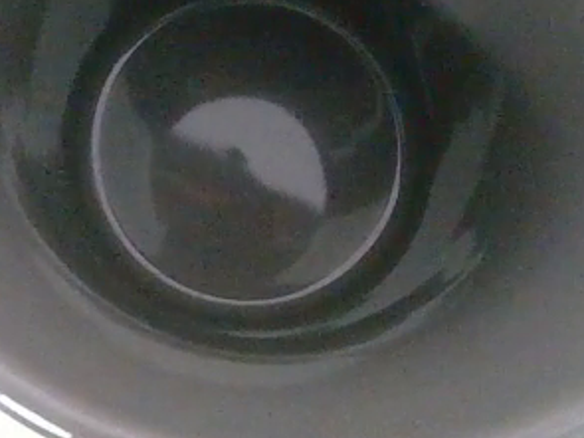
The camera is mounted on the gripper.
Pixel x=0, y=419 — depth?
7.8 inches from the camera.
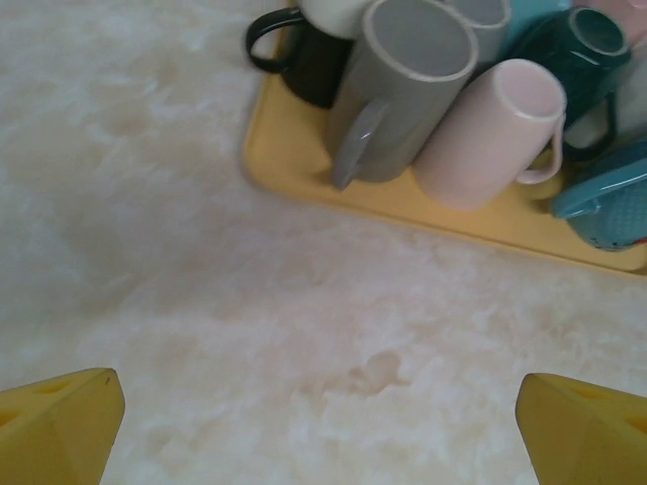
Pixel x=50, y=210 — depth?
11.0 inches from the camera.
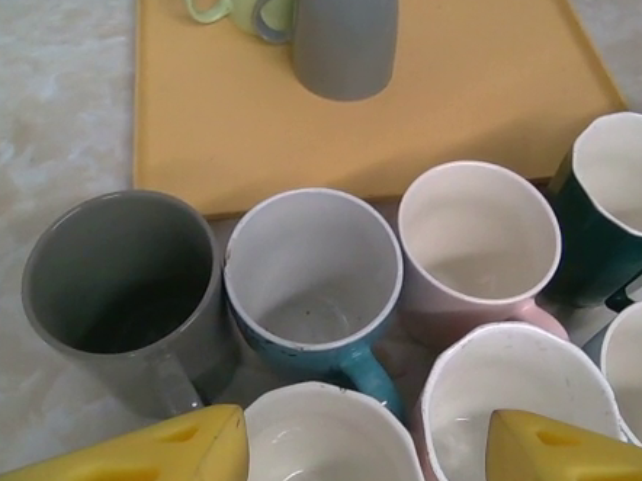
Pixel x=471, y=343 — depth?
9.5 inches from the camera.
